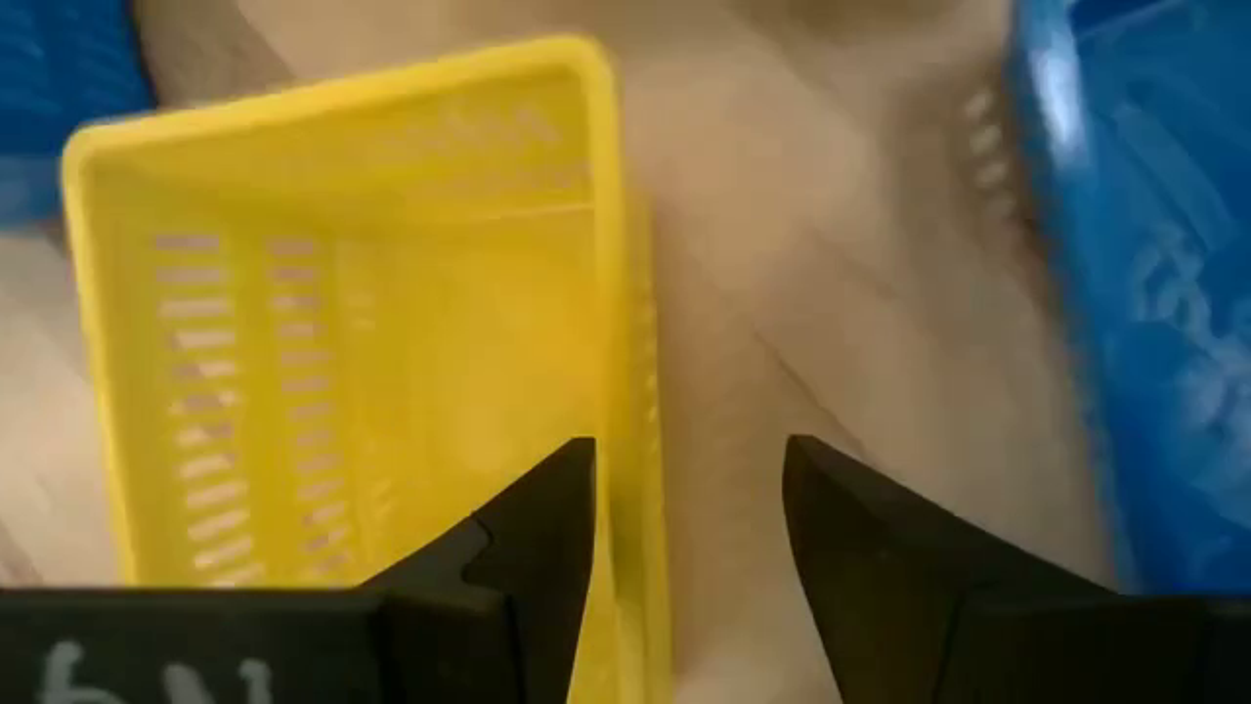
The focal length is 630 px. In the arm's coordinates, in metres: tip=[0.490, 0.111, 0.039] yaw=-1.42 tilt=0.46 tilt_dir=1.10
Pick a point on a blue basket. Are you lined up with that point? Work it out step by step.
Blue basket: pixel (71, 75)
Spot straight below the gripper: (739, 424)
Error right in the picture ≈ -0.174 m
Error up in the picture ≈ 0.086 m
Picture right, in the arm's axes = (cos(yaw), sin(yaw)) = (cos(-1.42), sin(-1.42)) = (0.150, -0.989)
Picture up, in the arm's axes = (-sin(yaw), cos(yaw)) = (0.989, 0.150)
Move = error right · picture right + error up · picture up = -0.174 · (0.150, -0.989) + 0.086 · (0.989, 0.150) = (0.059, 0.185) m
Goal = tip + move = (0.490, 0.111) + (0.059, 0.185) = (0.549, 0.296) m
Distance to move = √(0.059² + 0.185²) = 0.194 m
Lined up (within 0.02 m)? 0.194 ≥ 0.02, so no
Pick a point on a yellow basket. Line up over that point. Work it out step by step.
Yellow basket: pixel (362, 257)
Spot straight below the gripper: (739, 424)
Error right in the picture ≈ -0.101 m
Error up in the picture ≈ 0.039 m
Picture right, in the arm's axes = (cos(yaw), sin(yaw)) = (cos(-1.42), sin(-1.42)) = (0.150, -0.989)
Picture up, in the arm's axes = (-sin(yaw), cos(yaw)) = (0.989, 0.150)
Move = error right · picture right + error up · picture up = -0.101 · (0.150, -0.989) + 0.039 · (0.989, 0.150) = (0.023, 0.106) m
Goal = tip + move = (0.490, 0.111) + (0.023, 0.106) = (0.513, 0.217) m
Distance to move = √(0.023² + 0.106²) = 0.108 m
Lined up to begin with (within 0.02 m)? 0.108 ≥ 0.02, so no
